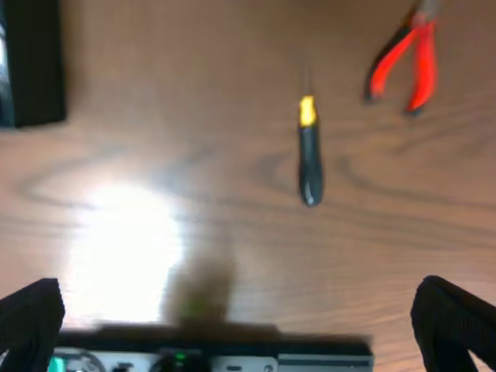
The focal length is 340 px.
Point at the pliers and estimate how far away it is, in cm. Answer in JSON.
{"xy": [415, 31], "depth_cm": 28.5}
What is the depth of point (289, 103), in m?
0.307
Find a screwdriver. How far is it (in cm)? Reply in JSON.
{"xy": [310, 169], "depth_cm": 30.4}
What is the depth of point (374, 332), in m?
0.359
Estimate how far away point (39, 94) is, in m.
0.264
